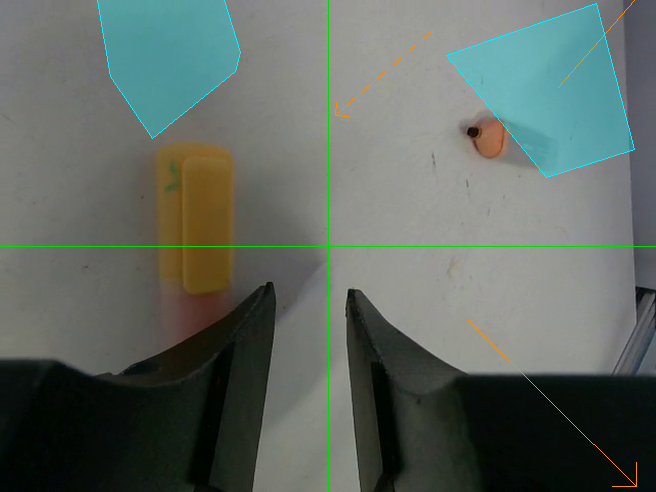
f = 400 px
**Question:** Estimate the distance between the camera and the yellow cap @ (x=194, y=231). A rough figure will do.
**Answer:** 5 in

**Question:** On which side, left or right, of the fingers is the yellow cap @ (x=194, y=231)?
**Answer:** left

